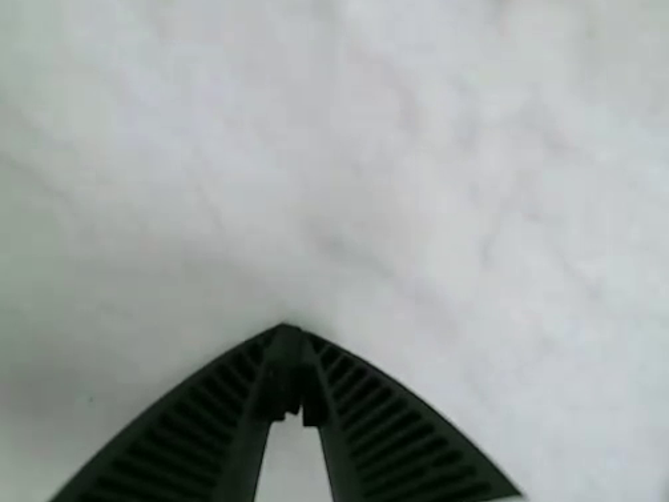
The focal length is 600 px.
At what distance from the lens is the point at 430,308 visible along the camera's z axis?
11.0 centimetres

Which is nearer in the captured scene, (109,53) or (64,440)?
(109,53)

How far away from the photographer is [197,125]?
0.331 feet

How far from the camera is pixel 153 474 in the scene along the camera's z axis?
0.086 meters

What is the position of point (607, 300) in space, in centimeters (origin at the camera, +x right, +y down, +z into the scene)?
(4.9, 0.9, 10.9)

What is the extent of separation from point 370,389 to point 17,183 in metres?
0.071

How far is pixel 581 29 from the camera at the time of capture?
96 millimetres

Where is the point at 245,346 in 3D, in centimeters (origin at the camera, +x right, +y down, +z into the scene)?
(-1.6, 1.7, 10.9)

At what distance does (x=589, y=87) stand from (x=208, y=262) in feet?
0.232

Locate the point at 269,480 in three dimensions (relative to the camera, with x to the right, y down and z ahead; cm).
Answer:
(-1.3, 4.6, 12.1)

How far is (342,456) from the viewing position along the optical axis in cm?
9.1

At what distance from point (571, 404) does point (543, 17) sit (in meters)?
0.070

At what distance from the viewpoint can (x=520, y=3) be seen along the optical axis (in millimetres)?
95

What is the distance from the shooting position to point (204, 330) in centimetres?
11.2

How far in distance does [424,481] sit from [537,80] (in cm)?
6.5

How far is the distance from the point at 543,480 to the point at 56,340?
0.324 feet

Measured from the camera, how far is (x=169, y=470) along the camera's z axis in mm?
87

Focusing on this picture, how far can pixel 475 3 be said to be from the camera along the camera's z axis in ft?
0.312

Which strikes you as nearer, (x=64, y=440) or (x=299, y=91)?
(x=299, y=91)

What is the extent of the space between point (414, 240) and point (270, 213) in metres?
0.026
